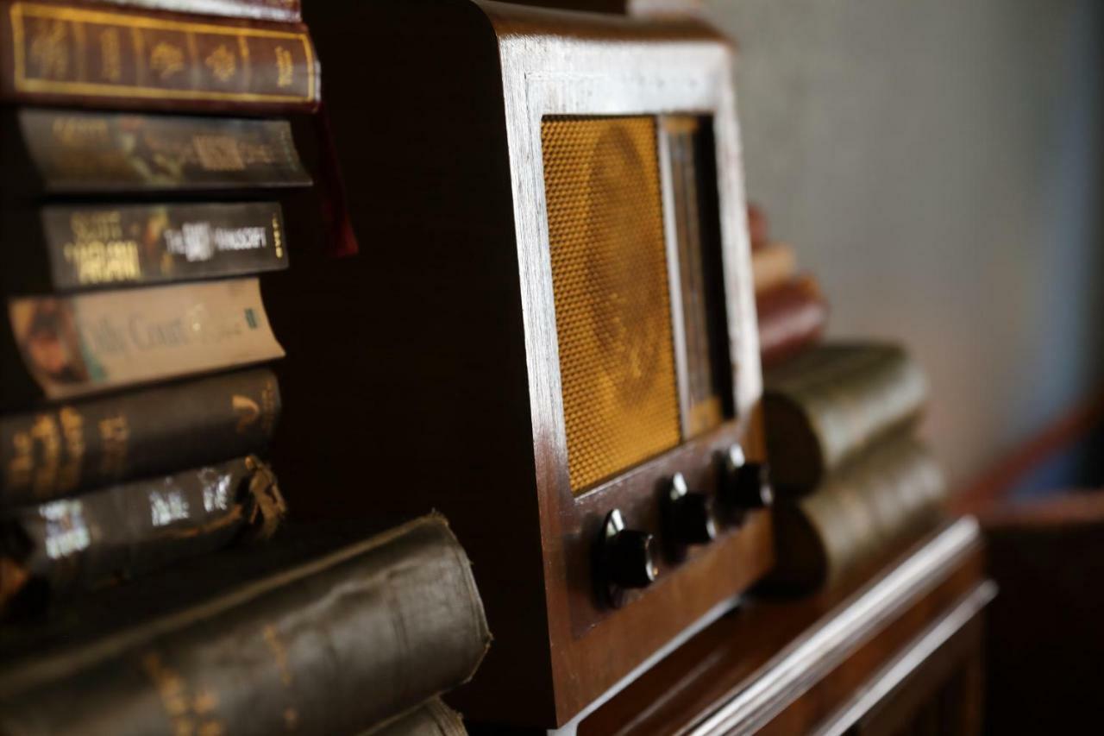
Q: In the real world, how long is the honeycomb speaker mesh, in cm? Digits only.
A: 19.1
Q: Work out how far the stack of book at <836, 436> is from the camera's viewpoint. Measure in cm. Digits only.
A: 134.5
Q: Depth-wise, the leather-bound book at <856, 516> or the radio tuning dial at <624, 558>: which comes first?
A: radio tuning dial
